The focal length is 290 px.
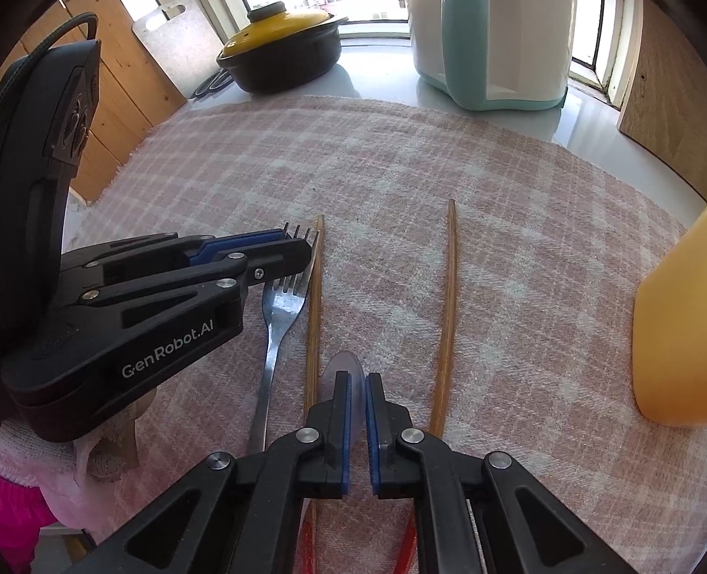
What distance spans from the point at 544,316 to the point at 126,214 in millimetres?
420

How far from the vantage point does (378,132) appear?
0.209 metres

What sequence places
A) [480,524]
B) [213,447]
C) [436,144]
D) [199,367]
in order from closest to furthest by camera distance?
[480,524]
[213,447]
[199,367]
[436,144]

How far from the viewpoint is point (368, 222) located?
0.171m

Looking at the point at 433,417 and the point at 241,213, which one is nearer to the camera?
the point at 433,417

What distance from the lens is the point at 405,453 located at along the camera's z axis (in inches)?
2.80

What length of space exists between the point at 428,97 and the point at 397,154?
0.102m

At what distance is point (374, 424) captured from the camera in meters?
0.084

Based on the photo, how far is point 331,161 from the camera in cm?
20.2

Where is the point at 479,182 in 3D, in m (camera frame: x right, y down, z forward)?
(0.083, -0.071, 0.168)

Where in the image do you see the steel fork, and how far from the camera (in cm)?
[276, 317], 15.6 cm

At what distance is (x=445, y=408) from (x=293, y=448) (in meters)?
0.077

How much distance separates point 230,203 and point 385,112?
0.506 ft

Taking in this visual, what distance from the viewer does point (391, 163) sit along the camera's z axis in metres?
0.189

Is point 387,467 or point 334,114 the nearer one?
point 387,467

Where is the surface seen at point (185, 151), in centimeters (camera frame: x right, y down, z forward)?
(-20.6, -17.1, 28.0)

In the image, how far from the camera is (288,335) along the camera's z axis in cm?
15.1

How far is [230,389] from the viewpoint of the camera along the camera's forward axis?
144mm

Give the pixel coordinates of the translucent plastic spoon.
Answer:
(346, 368)
